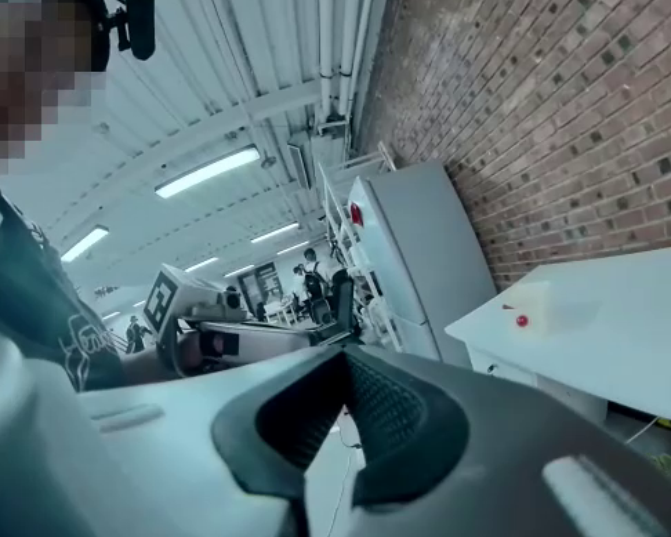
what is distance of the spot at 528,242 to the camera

Looks like 30.5 in.

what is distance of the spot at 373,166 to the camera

Looks like 69.1 in.

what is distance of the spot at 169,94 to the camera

Looks like 43.5 in.

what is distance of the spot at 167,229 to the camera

Looks like 127.5 in.

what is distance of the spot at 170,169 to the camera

Looks like 76.7 in.

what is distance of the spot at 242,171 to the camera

Looks like 105.3 in.

